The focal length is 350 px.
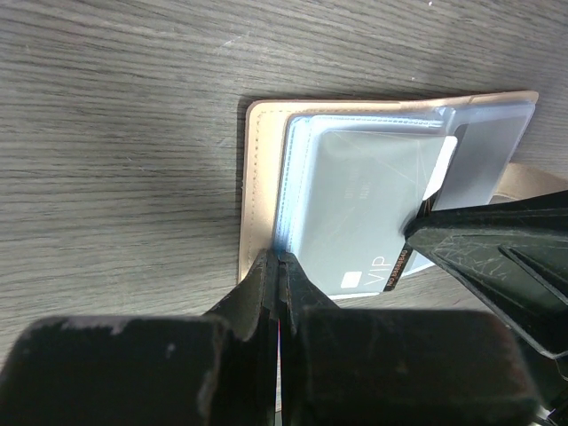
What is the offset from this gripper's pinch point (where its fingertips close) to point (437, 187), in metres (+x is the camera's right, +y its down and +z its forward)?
(0.074, -0.031, 0.010)

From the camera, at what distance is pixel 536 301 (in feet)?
0.481

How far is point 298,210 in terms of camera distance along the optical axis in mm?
140

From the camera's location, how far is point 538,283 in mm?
141

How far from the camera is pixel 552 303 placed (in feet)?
0.473

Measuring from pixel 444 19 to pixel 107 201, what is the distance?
0.137 metres

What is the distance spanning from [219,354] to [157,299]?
0.114 meters

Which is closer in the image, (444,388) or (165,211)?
(444,388)

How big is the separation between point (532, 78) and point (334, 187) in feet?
0.405

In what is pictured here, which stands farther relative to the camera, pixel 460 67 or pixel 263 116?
pixel 460 67

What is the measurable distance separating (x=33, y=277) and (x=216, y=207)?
0.064 metres

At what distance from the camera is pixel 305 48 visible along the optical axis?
113 millimetres

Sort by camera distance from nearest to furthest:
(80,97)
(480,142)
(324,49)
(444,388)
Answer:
1. (444,388)
2. (80,97)
3. (324,49)
4. (480,142)

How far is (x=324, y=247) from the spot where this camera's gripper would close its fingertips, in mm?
22

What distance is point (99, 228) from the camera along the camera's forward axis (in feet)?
0.372

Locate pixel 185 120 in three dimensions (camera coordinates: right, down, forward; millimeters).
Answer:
(-31, -29, 107)

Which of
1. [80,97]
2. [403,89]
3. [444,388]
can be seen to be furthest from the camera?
[403,89]

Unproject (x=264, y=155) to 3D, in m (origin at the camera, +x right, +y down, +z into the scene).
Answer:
(-0.007, -0.021, 0.123)

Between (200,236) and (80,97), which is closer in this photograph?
(80,97)

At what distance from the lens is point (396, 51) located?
0.128 metres

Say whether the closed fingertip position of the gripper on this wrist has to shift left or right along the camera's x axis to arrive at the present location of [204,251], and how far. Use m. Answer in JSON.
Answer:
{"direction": "left", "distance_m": 0.028}

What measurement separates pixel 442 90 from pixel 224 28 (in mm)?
99

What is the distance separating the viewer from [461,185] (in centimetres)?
17.4

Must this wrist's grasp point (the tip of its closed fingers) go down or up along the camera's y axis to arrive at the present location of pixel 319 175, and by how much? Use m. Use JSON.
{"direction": "up", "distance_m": 0.033}

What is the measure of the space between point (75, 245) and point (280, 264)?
69 mm

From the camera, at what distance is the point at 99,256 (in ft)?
0.389

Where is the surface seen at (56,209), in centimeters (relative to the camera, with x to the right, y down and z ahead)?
(-6.9, -0.2, 10.4)
